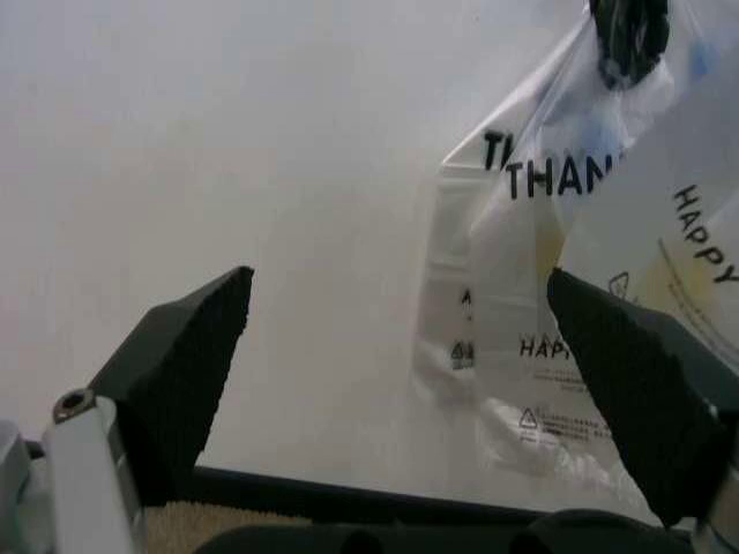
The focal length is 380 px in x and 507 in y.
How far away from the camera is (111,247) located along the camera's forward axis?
1.557 feet

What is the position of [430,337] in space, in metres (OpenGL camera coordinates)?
(0.084, -0.059, -0.498)

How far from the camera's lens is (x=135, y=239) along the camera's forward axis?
0.47 meters

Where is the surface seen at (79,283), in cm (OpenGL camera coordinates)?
(-37.7, -0.5, -48.7)

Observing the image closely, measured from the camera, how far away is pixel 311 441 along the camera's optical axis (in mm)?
549

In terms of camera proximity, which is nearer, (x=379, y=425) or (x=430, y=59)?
(x=430, y=59)

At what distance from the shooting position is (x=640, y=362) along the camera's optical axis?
0.283 feet

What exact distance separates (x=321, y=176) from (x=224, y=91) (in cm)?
13.0

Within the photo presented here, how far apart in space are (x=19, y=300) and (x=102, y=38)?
0.29 meters

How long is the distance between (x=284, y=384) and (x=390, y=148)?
281mm

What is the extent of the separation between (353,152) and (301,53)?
10.0 centimetres

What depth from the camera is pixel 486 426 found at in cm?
54.3

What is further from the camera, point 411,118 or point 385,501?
point 385,501

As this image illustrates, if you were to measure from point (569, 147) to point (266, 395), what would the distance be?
1.493 ft

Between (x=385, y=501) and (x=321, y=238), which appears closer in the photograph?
(x=321, y=238)

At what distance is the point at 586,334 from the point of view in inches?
4.15

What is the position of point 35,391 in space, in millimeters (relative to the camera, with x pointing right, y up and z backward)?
(-473, -122, -529)

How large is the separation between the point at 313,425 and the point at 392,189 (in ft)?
0.91

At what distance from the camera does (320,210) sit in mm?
463

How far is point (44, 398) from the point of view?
533mm

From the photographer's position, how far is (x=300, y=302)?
494 mm
